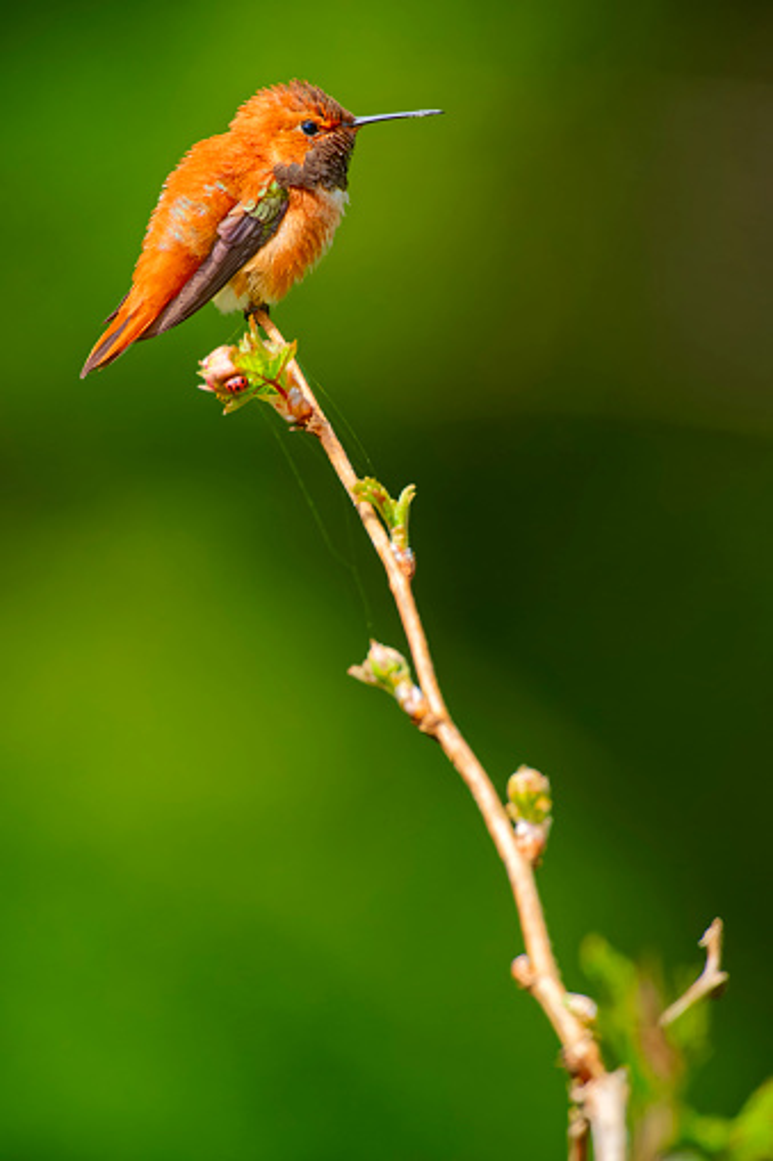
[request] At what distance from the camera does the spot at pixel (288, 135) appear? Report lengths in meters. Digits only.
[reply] 0.338
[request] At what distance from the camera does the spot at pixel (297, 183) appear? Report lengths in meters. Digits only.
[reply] 0.343
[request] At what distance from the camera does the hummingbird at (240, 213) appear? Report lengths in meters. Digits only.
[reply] 0.328
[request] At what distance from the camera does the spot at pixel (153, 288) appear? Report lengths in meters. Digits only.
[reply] 0.316
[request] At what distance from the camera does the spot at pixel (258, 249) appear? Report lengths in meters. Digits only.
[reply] 0.329
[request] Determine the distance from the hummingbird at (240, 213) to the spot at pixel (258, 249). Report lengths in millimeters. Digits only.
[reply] 7
